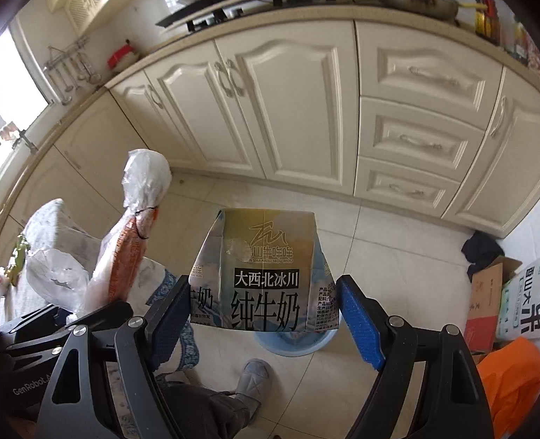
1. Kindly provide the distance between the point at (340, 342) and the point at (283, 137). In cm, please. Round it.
78 cm
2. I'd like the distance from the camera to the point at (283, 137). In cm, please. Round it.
77 cm
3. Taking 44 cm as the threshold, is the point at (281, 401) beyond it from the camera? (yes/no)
Yes
